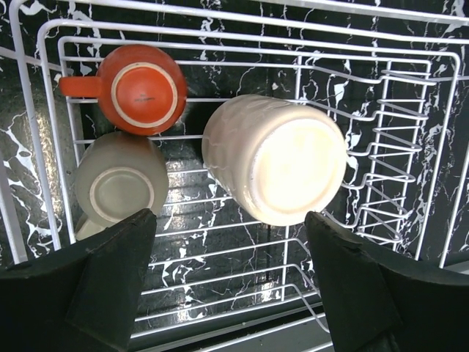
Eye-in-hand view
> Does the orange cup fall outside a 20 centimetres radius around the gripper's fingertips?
no
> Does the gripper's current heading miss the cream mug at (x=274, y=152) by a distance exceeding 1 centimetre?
yes
